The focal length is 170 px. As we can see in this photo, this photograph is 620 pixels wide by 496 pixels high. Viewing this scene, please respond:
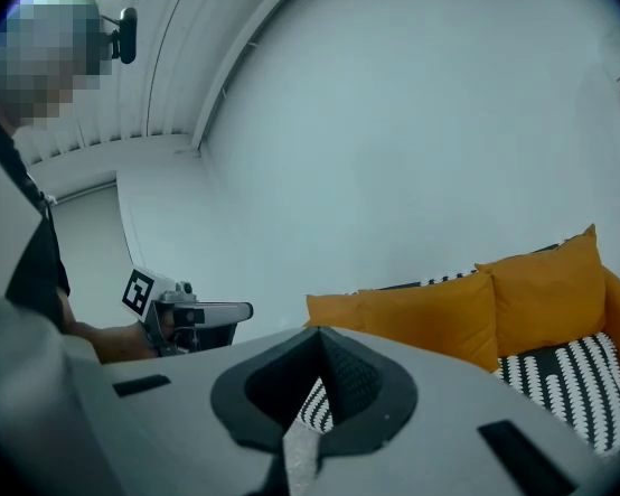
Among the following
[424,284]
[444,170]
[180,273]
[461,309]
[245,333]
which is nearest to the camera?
[461,309]

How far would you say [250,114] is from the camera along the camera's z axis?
1.125 m

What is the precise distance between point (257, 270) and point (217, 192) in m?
1.005

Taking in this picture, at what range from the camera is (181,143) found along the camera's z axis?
5.201 feet

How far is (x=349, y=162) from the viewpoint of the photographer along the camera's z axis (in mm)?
787

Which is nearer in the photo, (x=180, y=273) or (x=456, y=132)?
(x=456, y=132)

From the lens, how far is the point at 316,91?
0.747 m

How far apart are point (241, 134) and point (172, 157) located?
102.9 cm

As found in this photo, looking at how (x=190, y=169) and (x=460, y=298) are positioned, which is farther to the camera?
(x=190, y=169)

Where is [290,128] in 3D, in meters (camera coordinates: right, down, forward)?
(-0.133, -0.763, 0.937)

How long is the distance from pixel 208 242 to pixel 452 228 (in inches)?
76.05

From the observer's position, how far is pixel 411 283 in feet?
2.515

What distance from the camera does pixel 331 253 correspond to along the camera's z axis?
1038 millimetres

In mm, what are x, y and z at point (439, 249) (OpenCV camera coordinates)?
(580, 9, 642)

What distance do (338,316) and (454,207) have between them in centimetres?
76.8

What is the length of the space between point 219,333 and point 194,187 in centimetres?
198.7

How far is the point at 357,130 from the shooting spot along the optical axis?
2.306 ft

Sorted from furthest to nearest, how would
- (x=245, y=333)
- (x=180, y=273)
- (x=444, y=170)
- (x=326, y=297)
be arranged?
1. (x=245, y=333)
2. (x=180, y=273)
3. (x=326, y=297)
4. (x=444, y=170)

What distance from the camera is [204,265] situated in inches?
59.29

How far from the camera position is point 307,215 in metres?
1.068

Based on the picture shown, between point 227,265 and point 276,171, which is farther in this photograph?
point 227,265

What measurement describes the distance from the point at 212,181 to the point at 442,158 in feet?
6.977

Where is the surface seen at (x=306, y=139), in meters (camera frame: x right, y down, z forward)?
(-0.029, -0.645, 0.897)
